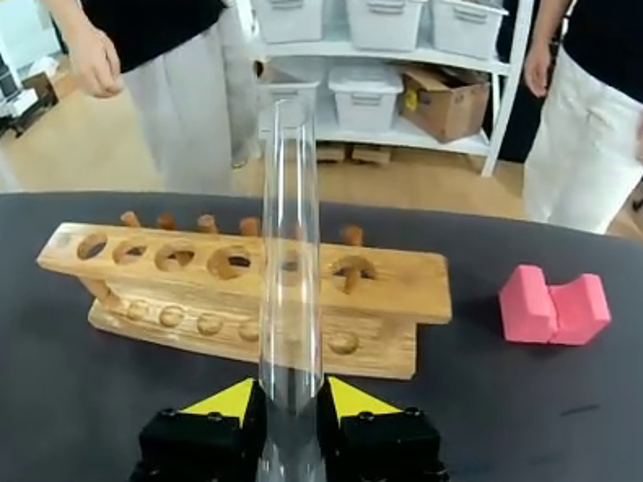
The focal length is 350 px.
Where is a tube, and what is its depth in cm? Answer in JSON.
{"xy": [287, 204], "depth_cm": 12.3}
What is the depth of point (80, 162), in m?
1.861
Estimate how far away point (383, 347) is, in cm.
20.1
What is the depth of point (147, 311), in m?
0.228
